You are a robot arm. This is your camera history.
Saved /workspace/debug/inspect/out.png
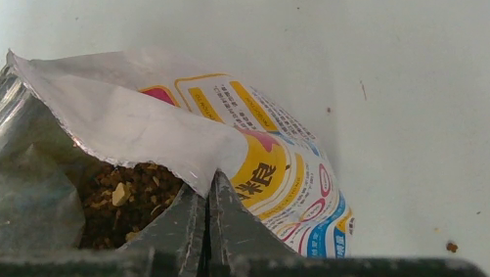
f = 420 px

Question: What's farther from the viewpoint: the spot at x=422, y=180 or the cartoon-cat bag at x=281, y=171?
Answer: The spot at x=422, y=180

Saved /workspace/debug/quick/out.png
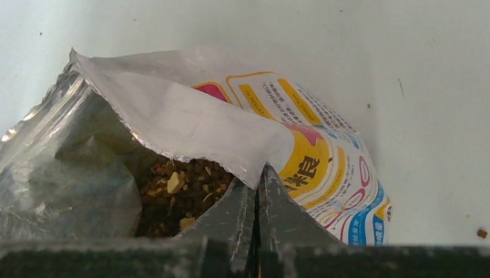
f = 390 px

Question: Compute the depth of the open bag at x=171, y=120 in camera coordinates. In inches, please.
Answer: Roughly 6.2 in

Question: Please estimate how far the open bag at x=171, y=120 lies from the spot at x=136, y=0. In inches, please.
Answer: Roughly 20.9 in

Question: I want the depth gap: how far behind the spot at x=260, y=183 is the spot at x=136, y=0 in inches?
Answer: Roughly 19.6 in

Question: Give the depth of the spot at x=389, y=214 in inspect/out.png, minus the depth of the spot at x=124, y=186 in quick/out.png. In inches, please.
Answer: 5.2 in

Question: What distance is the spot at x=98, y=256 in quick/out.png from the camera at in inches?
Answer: Roughly 1.4 in

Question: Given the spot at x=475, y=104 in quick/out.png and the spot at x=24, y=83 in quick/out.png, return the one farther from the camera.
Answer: The spot at x=24, y=83 in quick/out.png

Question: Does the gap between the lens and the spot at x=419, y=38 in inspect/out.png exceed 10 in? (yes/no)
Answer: Yes

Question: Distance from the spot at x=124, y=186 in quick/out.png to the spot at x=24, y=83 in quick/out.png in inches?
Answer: Roughly 16.1 in

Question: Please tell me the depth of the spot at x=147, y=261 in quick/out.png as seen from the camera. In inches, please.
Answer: Roughly 1.4 in

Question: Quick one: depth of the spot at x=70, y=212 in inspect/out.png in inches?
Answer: Roughly 11.1 in

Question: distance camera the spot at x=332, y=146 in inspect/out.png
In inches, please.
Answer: Roughly 17.9 in

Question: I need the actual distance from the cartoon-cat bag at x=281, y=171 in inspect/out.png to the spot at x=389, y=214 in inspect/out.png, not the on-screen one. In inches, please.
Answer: Roughly 10.4 in

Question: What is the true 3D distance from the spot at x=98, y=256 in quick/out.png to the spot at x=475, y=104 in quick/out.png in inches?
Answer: Roughly 19.1 in

